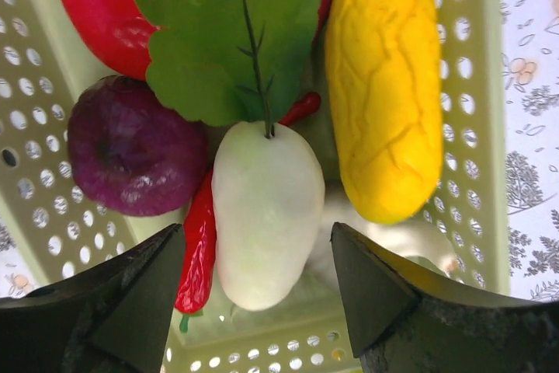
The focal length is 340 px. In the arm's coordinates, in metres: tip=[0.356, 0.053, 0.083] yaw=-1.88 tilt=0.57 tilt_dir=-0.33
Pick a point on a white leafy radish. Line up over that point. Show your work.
White leafy radish: at (269, 184)
Spot straight below the gripper: (257, 221)
Gap right in the picture: about 0.006 m
Gap up in the picture: about 0.019 m
Picture right, in the arm's axes = (cos(yaw), sin(yaw)) = (cos(-1.88), sin(-1.88)) = (-0.304, -0.953)
Picture up, in the arm's axes = (-sin(yaw), cos(yaw)) = (0.953, -0.304)
Move = gap right * picture right + gap up * picture up = 0.006 * (-0.304, -0.953) + 0.019 * (0.953, -0.304) = (0.016, -0.011) m
New position = tip + move = (0.356, 0.053) + (0.016, -0.011) = (0.372, 0.042) m
Length of the move = sqrt(0.016^2 + (-0.011)^2) = 0.019 m
Lined up before the move (within 0.02 m)? 0.019 < 0.02, so yes
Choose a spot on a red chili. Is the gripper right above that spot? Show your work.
Red chili: at (195, 284)
Spot straight below the gripper: (257, 221)
Gap right in the picture: about -0.039 m
Gap up in the picture: about -0.050 m
Picture right, in the arm's axes = (cos(yaw), sin(yaw)) = (cos(-1.88), sin(-1.88)) = (-0.304, -0.953)
Picture up, in the arm's axes = (-sin(yaw), cos(yaw)) = (0.953, -0.304)
Move = gap right * picture right + gap up * picture up = -0.039 * (-0.304, -0.953) + (-0.050) * (0.953, -0.304) = (-0.036, 0.052) m
New position = tip + move = (0.356, 0.053) + (-0.036, 0.052) = (0.320, 0.105) m
Length of the move = sqrt((-0.036)^2 + 0.052^2) = 0.063 m
Lined up (within 0.02 m)? 0.063 >= 0.02, so no
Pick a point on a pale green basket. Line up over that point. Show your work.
Pale green basket: at (12, 66)
Spot straight below the gripper: (257, 221)
Gap right in the picture: about -0.118 m
Gap up in the picture: about 0.073 m
Picture right, in the arm's axes = (cos(yaw), sin(yaw)) = (cos(-1.88), sin(-1.88)) = (-0.304, -0.953)
Picture up, in the arm's axes = (-sin(yaw), cos(yaw)) = (0.953, -0.304)
Move = gap right * picture right + gap up * picture up = -0.118 * (-0.304, -0.953) + 0.073 * (0.953, -0.304) = (0.105, 0.090) m
New position = tip + move = (0.356, 0.053) + (0.105, 0.090) = (0.461, 0.143) m
Length of the move = sqrt(0.105^2 + 0.090^2) = 0.138 m
Lined up before the move (within 0.02 m)? 0.138 >= 0.02, so no
